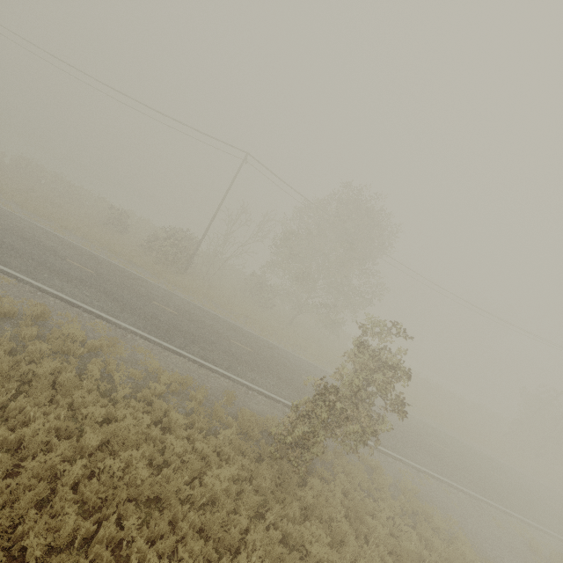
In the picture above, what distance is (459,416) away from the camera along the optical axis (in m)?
30.1

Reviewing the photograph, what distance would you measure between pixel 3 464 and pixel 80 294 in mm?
8669

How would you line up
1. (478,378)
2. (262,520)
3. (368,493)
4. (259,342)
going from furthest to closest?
(478,378) → (259,342) → (368,493) → (262,520)

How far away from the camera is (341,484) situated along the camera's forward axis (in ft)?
34.3

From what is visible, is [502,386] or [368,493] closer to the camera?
[368,493]

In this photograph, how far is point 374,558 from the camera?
7.75 metres

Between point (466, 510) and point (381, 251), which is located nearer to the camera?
point (466, 510)

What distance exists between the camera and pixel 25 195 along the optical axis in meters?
22.4

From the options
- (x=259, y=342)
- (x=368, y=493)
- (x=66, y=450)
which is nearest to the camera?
(x=66, y=450)

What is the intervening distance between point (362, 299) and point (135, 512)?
21.4 meters

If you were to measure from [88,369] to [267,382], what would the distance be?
811 cm

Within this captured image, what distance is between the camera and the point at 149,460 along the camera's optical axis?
7.27 meters

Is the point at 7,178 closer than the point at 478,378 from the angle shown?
Yes

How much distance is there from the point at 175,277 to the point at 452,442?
82.1 ft

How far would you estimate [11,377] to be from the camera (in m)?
7.47

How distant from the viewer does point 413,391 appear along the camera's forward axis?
97.1 feet

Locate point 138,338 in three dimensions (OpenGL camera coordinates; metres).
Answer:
(-6.31, -2.51, -12.43)

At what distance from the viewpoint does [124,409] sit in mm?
7984

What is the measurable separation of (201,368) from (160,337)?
7.94 ft

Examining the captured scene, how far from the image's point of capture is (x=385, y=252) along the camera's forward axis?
26109 millimetres

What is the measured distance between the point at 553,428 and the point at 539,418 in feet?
4.30

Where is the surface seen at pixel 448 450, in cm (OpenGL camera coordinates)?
(1112, -1130, -1878)
